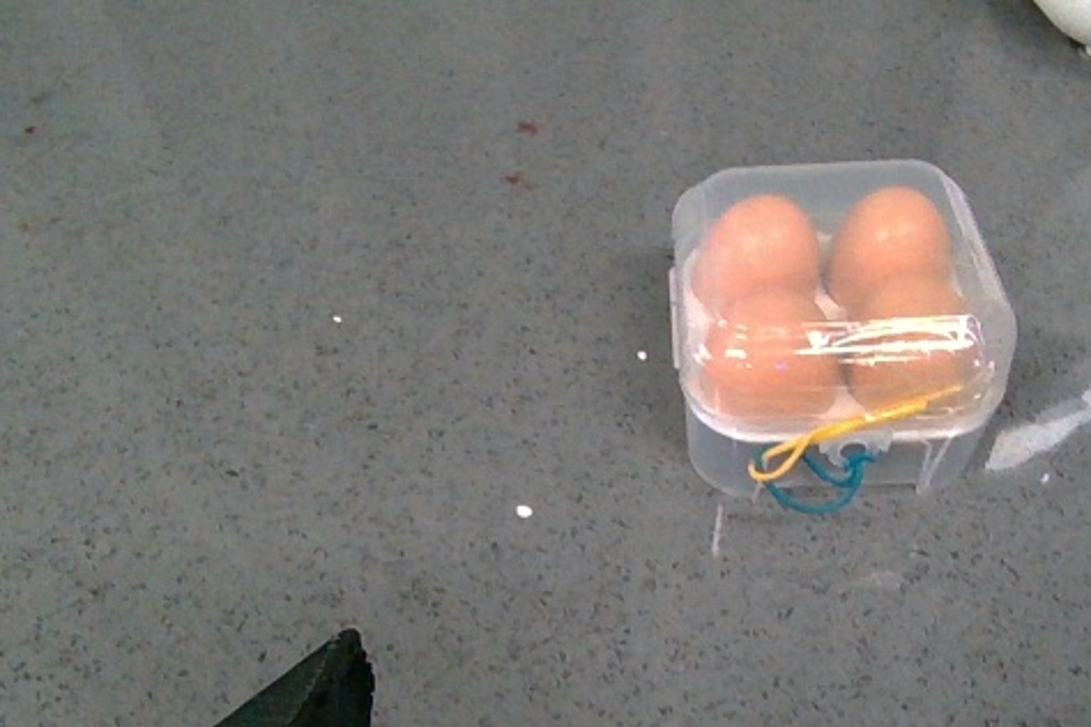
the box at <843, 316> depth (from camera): 28 centimeters
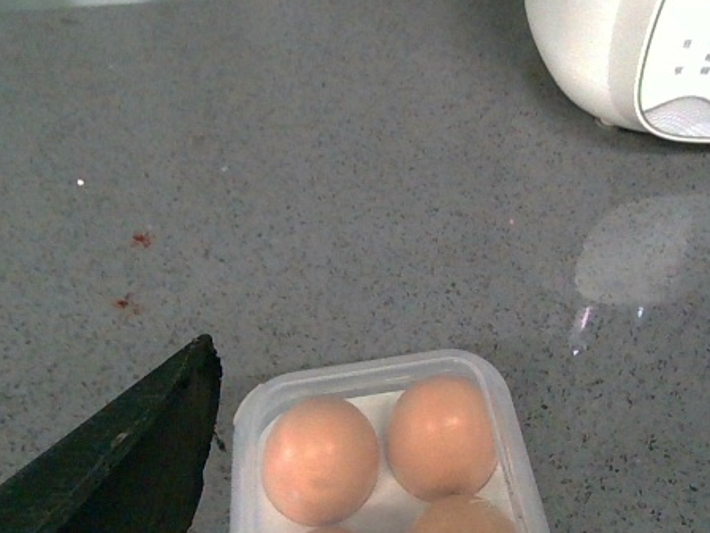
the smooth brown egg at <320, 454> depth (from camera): 20 centimeters
